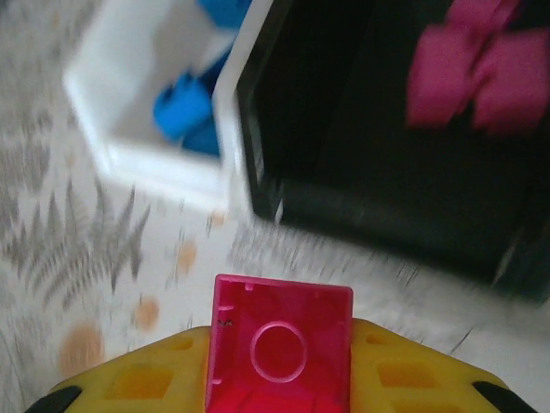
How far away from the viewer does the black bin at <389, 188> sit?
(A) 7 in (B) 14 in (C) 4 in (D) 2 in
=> (A) 7 in
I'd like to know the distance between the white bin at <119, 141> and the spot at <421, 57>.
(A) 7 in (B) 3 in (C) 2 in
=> (A) 7 in
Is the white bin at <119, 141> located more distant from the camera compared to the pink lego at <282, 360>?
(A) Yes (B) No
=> (A) Yes
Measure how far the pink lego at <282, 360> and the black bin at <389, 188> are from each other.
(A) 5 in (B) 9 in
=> (A) 5 in
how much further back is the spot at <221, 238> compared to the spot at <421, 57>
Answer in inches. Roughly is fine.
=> 2 in
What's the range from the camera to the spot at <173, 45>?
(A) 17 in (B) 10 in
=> (B) 10 in
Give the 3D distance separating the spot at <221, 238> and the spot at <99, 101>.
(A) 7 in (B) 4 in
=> (B) 4 in
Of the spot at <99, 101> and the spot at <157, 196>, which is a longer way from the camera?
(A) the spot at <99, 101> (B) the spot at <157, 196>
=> (B) the spot at <157, 196>
